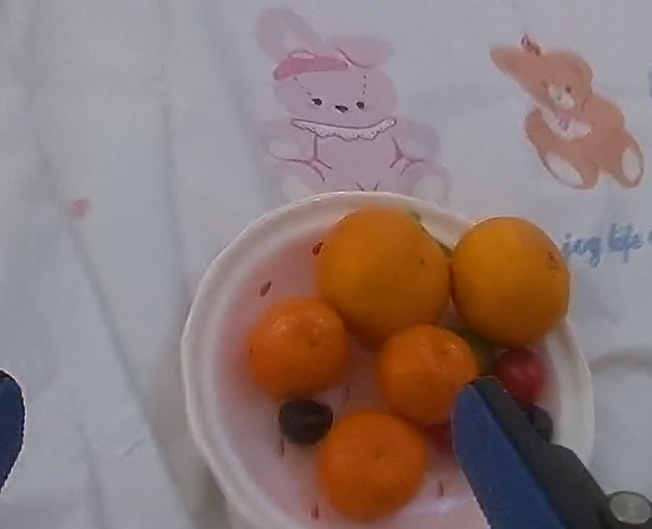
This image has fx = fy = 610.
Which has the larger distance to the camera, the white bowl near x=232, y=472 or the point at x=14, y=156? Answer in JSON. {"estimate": "point at x=14, y=156"}
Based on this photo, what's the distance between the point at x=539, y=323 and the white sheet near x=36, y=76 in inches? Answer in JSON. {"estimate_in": 11.6}
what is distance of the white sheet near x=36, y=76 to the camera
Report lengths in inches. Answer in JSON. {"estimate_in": 12.0}
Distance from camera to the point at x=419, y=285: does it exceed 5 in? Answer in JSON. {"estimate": true}
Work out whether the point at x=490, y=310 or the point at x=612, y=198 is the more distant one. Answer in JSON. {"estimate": "point at x=612, y=198"}
